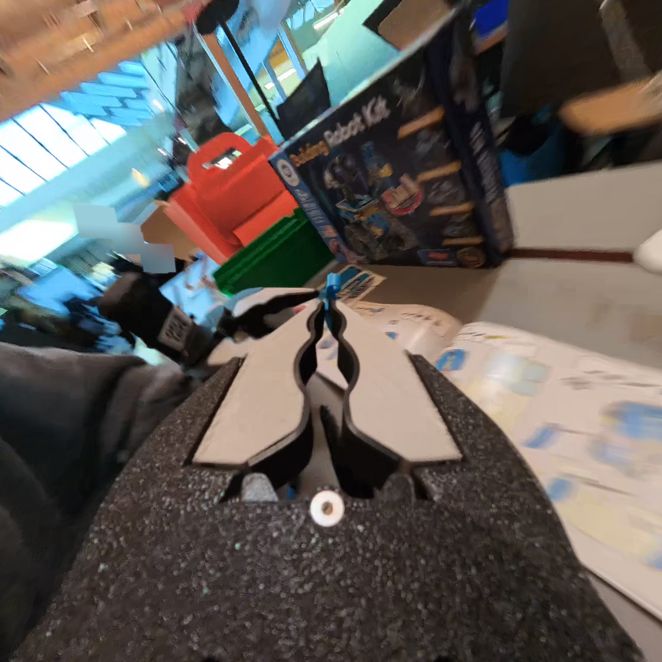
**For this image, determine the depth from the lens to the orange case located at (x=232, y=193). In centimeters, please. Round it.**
66

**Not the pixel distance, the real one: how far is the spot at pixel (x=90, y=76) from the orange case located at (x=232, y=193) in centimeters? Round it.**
516

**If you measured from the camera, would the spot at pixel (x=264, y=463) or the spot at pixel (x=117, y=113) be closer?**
spot at pixel (x=264, y=463)

